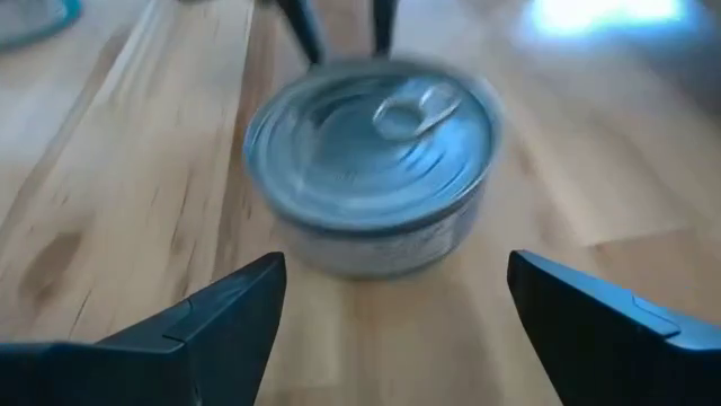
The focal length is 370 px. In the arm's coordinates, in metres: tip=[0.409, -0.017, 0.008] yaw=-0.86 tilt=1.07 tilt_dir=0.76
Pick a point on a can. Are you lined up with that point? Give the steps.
Can: pixel (372, 142)
Where the gripper would land if lowered straight down: (404, 298)
Gap right in the image ≈ -0.007 m
Gap up in the image ≈ 0.038 m
Image right, in the arm's axes = (cos(yaw), sin(yaw)) = (cos(-0.86), sin(-0.86)) = (0.652, -0.758)
Image up, in the arm's axes = (-sin(yaw), cos(yaw)) = (0.758, 0.652)
Move = gap right × image right + gap up × image up = -0.007 × (0.652, -0.758) + 0.038 × (0.758, 0.652) = (0.024, 0.030) m
Target = tip + move = (0.409, -0.017) + (0.024, 0.030) = (0.433, 0.013) m
Distance to move = √(0.024² + 0.030²) = 0.038 m
Lined up (within 0.02 m)? 0.038 ≥ 0.02, so no
